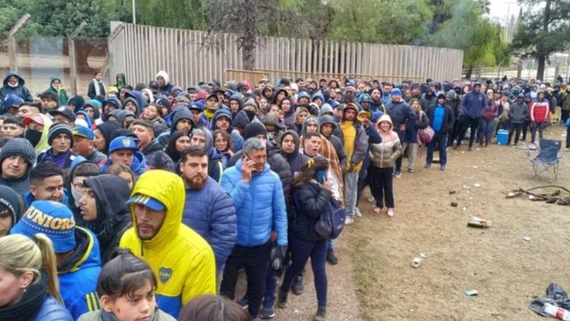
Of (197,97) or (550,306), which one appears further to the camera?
(197,97)

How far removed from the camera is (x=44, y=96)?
25.5ft

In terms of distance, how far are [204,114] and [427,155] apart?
21.2ft

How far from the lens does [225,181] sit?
4264mm

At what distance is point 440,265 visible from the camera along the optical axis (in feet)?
20.8

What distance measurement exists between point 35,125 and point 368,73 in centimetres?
1433

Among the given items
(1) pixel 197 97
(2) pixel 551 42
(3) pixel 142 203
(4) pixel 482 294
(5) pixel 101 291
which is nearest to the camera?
(5) pixel 101 291

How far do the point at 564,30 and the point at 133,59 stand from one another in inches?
1246

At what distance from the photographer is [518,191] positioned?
9735 mm

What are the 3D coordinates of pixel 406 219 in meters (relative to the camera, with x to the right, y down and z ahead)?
(2.05, 0.99, 8.04)

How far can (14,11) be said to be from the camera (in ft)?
85.7

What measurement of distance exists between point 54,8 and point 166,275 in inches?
1098

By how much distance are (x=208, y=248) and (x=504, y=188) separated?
29.5 feet

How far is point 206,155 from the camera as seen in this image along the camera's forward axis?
366 centimetres

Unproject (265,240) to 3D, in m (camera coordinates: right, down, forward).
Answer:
(-0.17, 0.70, 4.22)

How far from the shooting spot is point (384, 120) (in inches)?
302

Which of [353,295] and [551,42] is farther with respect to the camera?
[551,42]

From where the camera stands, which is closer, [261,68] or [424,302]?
[424,302]

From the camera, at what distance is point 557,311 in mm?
5084

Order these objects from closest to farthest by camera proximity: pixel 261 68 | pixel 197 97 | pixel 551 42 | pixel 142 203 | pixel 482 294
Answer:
pixel 142 203 → pixel 482 294 → pixel 197 97 → pixel 261 68 → pixel 551 42

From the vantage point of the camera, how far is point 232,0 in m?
14.1

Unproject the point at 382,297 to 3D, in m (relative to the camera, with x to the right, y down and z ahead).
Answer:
(1.10, 1.55, 5.38)

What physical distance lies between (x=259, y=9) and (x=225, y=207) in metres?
12.1
